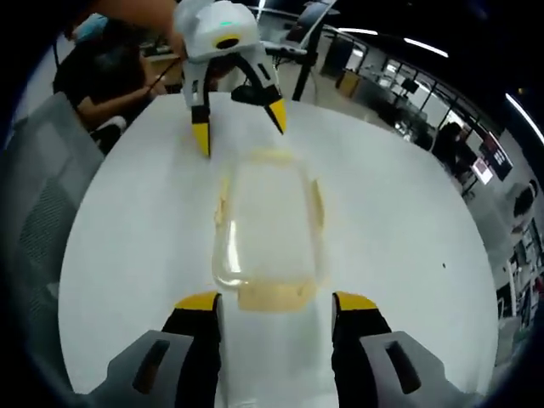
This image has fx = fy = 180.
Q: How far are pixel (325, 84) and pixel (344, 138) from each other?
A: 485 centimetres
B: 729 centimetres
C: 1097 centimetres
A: A: 485 centimetres
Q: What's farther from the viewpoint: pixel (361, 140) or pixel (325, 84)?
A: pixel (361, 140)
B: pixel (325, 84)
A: B: pixel (325, 84)
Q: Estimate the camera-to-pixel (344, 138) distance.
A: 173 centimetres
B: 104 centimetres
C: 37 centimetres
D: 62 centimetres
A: C: 37 centimetres
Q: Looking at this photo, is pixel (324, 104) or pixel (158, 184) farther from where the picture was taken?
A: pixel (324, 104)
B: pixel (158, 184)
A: A: pixel (324, 104)
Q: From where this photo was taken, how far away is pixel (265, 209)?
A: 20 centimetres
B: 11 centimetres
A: A: 20 centimetres
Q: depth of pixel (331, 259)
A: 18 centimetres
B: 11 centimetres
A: A: 18 centimetres
